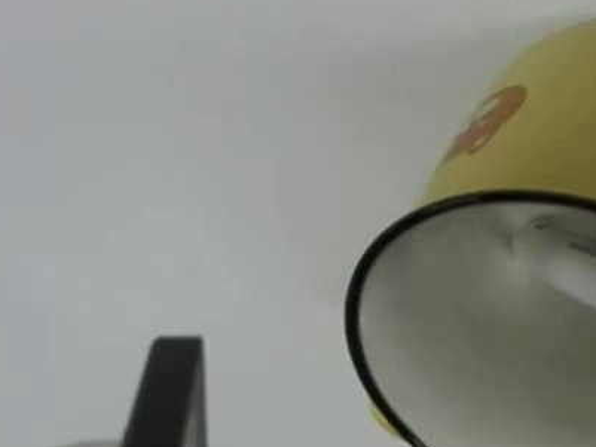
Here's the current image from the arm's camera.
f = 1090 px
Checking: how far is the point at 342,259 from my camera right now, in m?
It's roughly 0.365 meters from the lens.
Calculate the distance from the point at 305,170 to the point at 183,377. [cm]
Somewhere around 20.9 centimeters.
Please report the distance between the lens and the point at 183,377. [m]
Around 0.141 meters.
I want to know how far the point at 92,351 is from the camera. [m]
About 0.460 meters from the camera.
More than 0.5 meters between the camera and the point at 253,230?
no
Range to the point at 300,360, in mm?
Around 406 millimeters.
